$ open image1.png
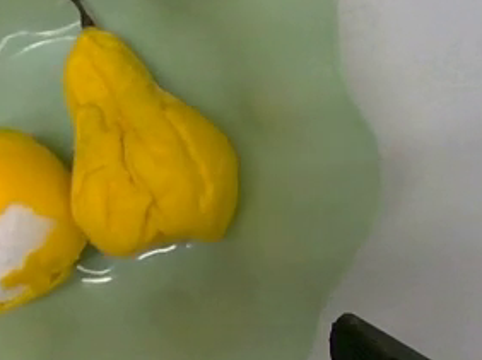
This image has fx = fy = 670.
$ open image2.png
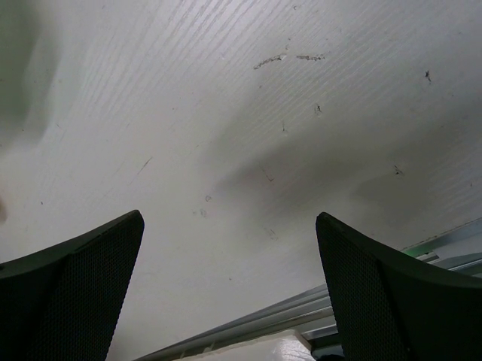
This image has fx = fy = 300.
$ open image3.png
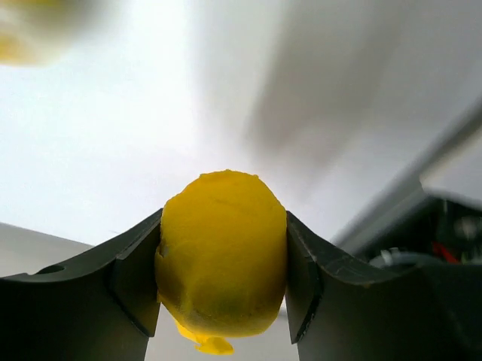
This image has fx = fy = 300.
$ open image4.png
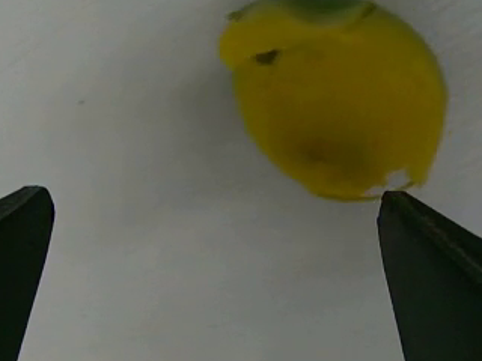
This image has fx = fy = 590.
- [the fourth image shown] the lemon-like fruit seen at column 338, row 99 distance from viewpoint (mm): 178
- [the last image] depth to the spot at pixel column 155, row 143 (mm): 248
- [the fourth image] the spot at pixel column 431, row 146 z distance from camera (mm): 190
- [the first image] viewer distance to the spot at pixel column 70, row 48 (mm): 260
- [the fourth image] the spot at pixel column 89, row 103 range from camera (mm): 240
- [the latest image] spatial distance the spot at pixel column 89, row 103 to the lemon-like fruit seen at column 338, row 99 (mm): 111
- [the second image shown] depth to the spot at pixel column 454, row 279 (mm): 67
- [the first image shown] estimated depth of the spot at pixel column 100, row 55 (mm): 252
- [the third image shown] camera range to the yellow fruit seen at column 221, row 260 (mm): 101
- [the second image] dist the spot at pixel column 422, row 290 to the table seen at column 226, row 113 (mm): 139
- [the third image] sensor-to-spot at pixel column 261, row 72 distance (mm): 163
